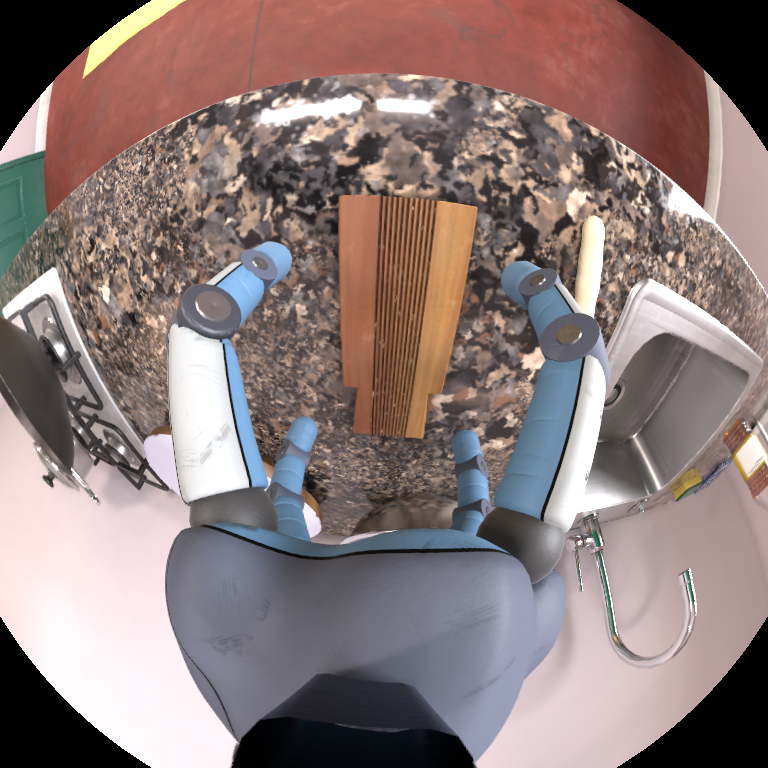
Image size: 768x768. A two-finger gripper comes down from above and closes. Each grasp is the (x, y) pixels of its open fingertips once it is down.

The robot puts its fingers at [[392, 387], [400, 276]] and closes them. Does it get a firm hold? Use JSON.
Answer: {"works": false, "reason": "too_narrow"}

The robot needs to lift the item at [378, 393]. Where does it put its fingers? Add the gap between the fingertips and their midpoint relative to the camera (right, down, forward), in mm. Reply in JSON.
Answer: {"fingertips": [[332, 334], [459, 344]], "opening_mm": 90, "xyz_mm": [9, -32, 187]}

